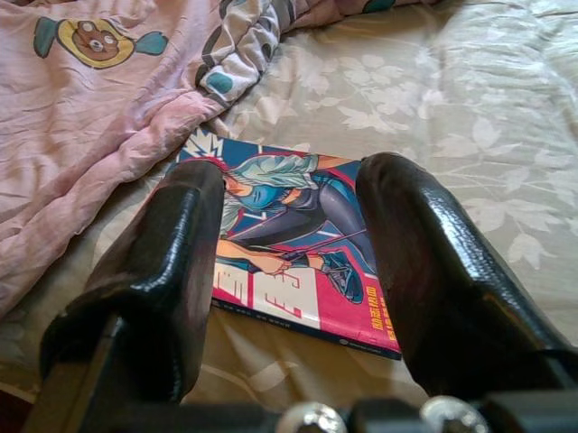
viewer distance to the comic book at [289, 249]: 26 cm.
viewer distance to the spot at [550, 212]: 29 cm.
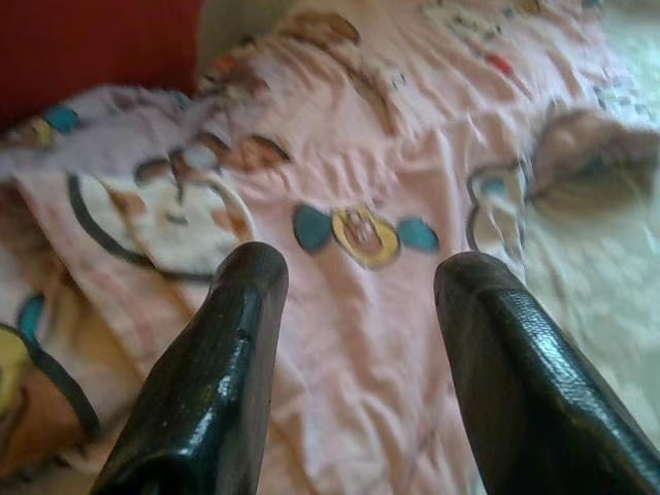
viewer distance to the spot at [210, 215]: 34 cm.
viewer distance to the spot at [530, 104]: 52 cm.
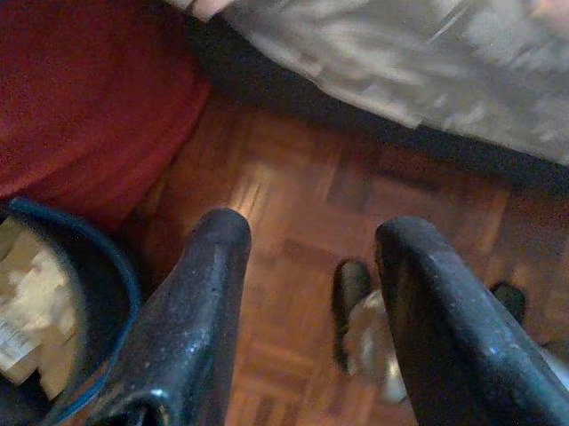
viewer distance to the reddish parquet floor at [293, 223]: 65 cm.
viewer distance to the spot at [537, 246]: 65 cm.
